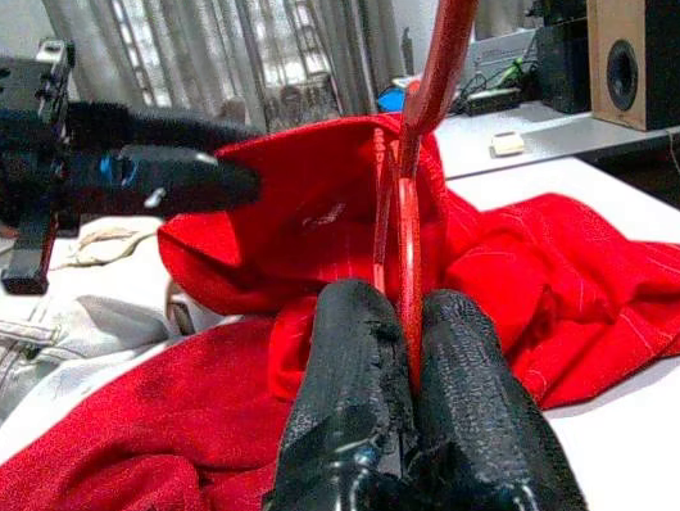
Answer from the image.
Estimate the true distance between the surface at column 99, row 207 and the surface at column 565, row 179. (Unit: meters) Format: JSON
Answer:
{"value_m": 0.602}
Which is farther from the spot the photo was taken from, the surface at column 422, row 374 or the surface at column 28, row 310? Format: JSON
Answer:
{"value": "surface at column 28, row 310"}
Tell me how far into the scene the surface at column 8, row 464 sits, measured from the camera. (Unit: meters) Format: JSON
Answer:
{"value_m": 0.225}
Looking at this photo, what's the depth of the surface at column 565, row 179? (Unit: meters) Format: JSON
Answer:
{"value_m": 0.657}
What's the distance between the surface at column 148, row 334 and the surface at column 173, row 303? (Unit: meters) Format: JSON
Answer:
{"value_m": 0.023}
